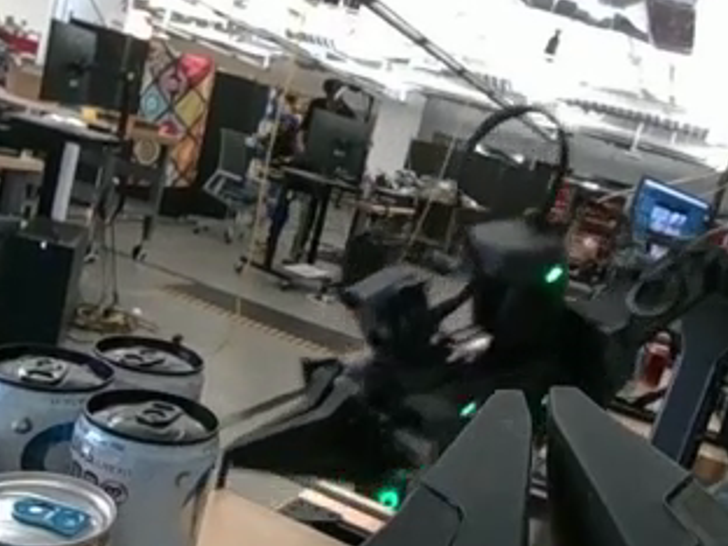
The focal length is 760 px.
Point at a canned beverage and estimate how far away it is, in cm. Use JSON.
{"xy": [143, 451], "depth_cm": 28.7}
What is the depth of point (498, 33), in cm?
524.3
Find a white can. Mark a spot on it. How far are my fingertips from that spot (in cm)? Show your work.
Where the fingertips would meet: at (532, 430), depth ≈ 11.0 cm
White can: at (155, 362), depth ≈ 37.7 cm
Ahead = object depth − fingertip depth = 37.7 − 11.0 = 26.7 cm
Right of the fingertips ≈ -16.3 cm
Down from the fingertips ≈ 1.3 cm
Total distance = √(ahead² + right² + down²) = √(26.7² + (-16.3)² + 1.3²) = 31.3 cm
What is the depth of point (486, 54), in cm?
527.8
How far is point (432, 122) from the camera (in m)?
5.495
